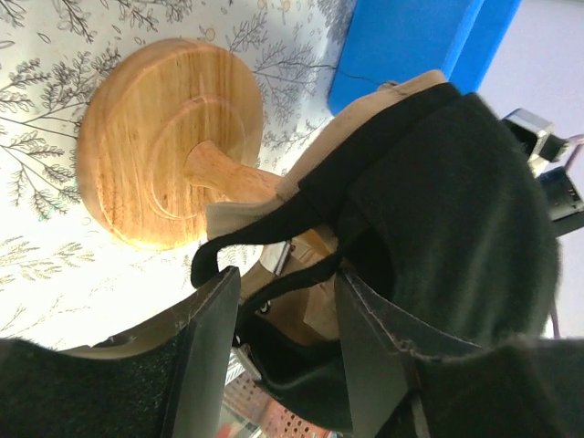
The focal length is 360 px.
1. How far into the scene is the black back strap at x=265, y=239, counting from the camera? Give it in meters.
0.163 m, roughly.
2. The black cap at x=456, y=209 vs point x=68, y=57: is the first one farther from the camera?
nope
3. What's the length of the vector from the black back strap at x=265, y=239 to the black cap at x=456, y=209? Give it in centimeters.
8.4 cm
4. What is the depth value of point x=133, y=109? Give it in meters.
Depth: 0.195 m.
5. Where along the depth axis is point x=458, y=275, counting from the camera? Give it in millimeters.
I'd estimate 146 mm.
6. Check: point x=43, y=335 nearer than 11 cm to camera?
nope
